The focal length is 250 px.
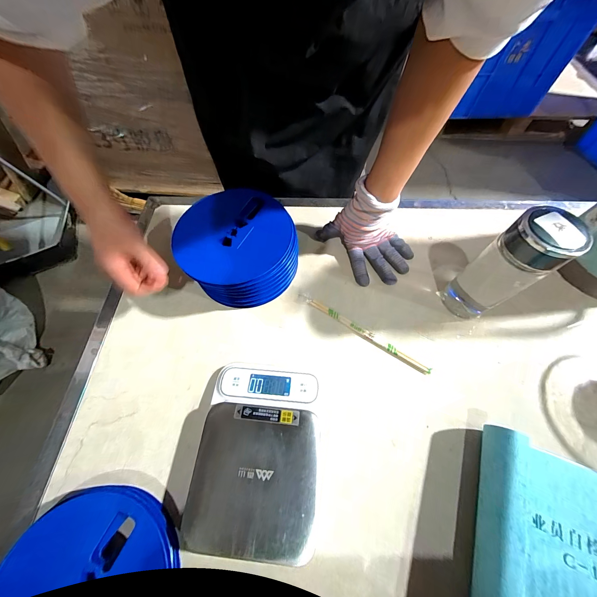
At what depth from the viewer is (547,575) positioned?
10.36 inches

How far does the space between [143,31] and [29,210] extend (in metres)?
1.03

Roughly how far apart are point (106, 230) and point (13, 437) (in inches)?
36.11

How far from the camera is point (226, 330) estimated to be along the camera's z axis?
0.39 metres

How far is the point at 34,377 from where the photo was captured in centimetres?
84.3

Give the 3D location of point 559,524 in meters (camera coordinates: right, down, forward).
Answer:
(0.288, 0.249, 0.281)

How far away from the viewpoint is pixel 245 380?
347 millimetres

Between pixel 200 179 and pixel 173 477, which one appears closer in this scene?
pixel 173 477

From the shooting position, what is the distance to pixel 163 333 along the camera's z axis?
402 millimetres

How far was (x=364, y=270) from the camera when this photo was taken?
427 millimetres

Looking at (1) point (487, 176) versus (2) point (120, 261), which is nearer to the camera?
(2) point (120, 261)

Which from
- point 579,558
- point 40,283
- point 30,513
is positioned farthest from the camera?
point 40,283

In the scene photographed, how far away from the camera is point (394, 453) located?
320 mm

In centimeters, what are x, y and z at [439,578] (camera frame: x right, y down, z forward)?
(14.8, 29.4, 26.8)

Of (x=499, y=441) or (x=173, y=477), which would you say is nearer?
(x=499, y=441)

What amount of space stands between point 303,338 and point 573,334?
402 millimetres

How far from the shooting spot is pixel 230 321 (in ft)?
1.31

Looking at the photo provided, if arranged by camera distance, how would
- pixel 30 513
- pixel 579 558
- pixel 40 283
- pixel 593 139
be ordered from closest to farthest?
pixel 579 558 < pixel 30 513 < pixel 40 283 < pixel 593 139

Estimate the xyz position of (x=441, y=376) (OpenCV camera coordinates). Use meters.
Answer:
(0.199, 0.109, 0.355)

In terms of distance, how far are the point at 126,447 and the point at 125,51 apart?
966mm

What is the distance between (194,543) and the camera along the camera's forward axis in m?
0.26

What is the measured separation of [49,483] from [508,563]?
19.93 inches

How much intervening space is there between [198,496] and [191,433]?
2.97 inches
